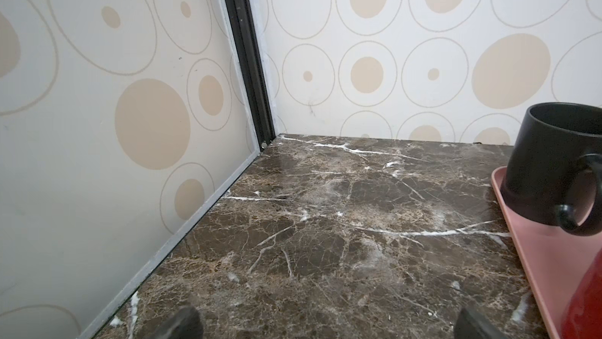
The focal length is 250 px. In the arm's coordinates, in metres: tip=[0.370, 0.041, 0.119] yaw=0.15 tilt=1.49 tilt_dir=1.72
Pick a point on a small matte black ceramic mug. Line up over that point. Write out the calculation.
Small matte black ceramic mug: pixel (562, 177)
Where the gripper would land: below the picture
Offset right in the picture ~ 0.220 m
Offset up in the picture ~ 0.145 m
Picture right, in the arm's axes = (cos(yaw), sin(yaw)) = (cos(0.15), sin(0.15)) = (0.989, 0.149)
Picture up, in the arm's axes = (-sin(yaw), cos(yaw)) = (-0.149, 0.989)
Move = offset right * picture right + offset up * picture up = 0.220 * (0.989, 0.149) + 0.145 * (-0.149, 0.989) = (0.196, 0.176) m
Target = tip + move = (0.370, 0.041) + (0.196, 0.176) = (0.566, 0.217) m
Distance to move = sqrt(0.196**2 + 0.176**2) = 0.263 m
Lined up before moving (within 0.02 m)? 0.263 >= 0.02, so no
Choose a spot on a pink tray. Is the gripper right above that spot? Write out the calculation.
Pink tray: pixel (557, 256)
Where the gripper would land: below the picture
Offset right in the picture ~ 0.209 m
Offset up in the picture ~ 0.107 m
Picture right, in the arm's axes = (cos(yaw), sin(yaw)) = (cos(0.15), sin(0.15)) = (0.989, 0.149)
Picture up, in the arm's axes = (-sin(yaw), cos(yaw)) = (-0.149, 0.989)
Move = offset right * picture right + offset up * picture up = 0.209 * (0.989, 0.149) + 0.107 * (-0.149, 0.989) = (0.191, 0.137) m
Target = tip + move = (0.370, 0.041) + (0.191, 0.137) = (0.561, 0.178) m
Distance to move = sqrt(0.191**2 + 0.137**2) = 0.235 m
Lined up (within 0.02 m)? 0.235 >= 0.02, so no
